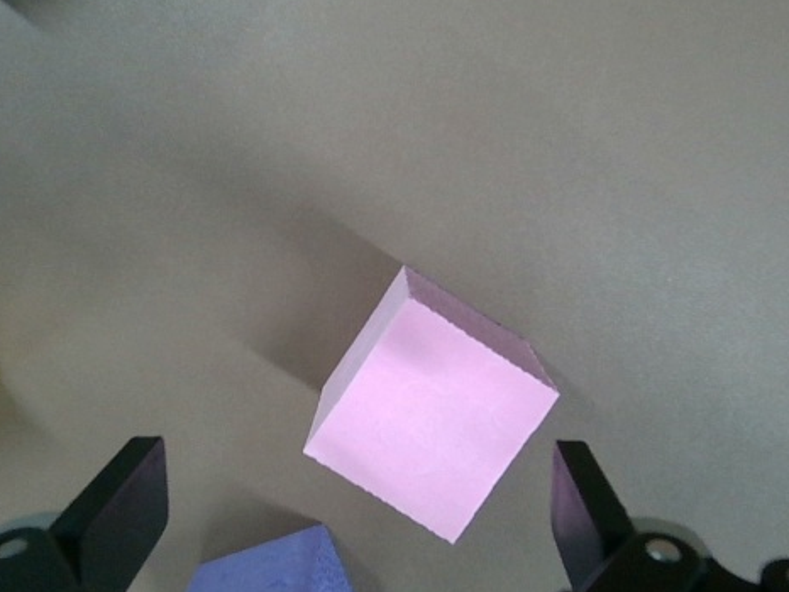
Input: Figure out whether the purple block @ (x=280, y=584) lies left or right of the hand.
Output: left
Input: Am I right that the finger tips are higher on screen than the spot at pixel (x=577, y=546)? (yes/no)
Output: yes
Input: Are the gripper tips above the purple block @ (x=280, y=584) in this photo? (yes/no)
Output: yes
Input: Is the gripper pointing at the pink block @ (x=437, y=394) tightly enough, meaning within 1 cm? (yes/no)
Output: no
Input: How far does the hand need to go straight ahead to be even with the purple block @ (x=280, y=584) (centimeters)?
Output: 7.9
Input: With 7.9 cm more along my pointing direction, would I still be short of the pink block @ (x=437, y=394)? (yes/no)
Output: no
